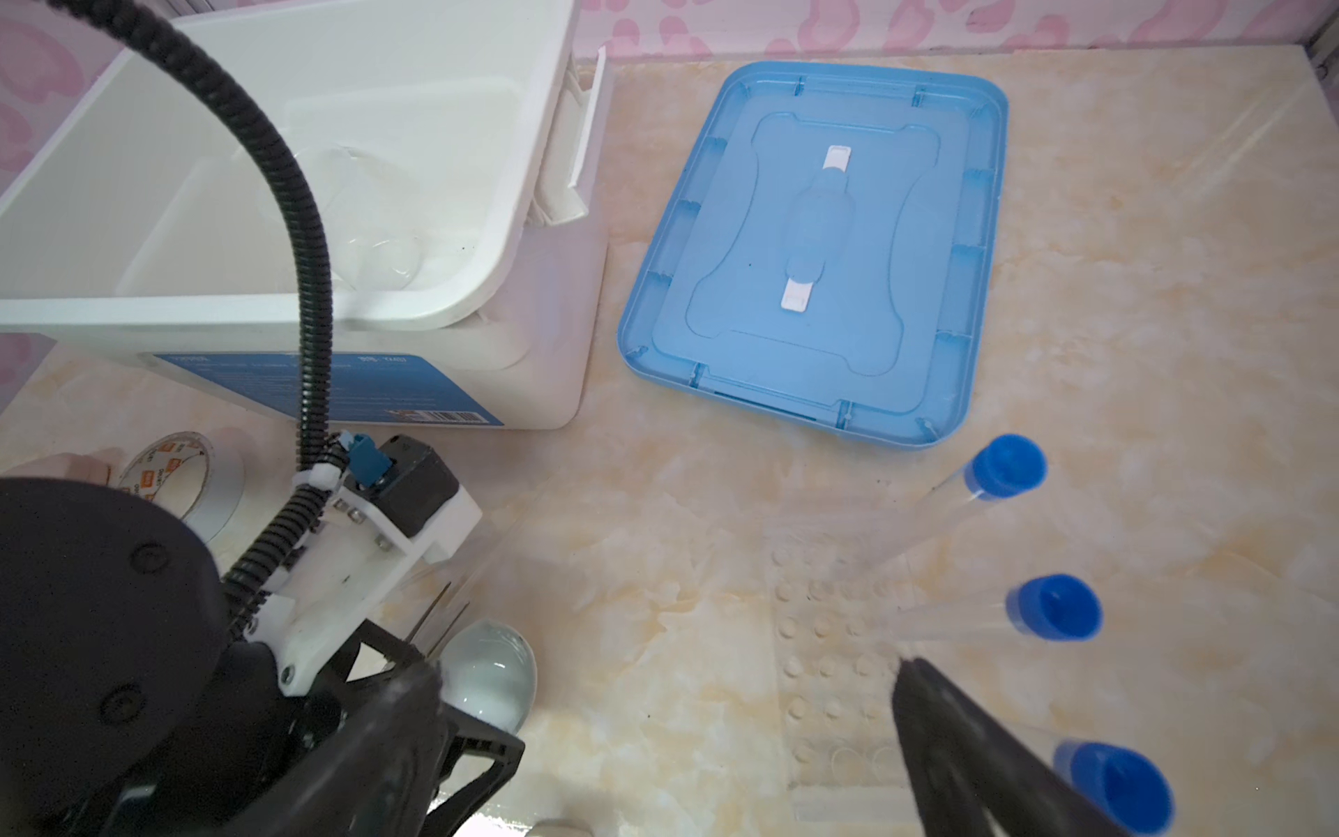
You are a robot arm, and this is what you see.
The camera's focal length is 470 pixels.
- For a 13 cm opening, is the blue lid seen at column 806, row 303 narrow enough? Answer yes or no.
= no
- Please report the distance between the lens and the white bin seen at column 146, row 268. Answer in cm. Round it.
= 32
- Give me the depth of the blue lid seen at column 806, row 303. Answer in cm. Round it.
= 35
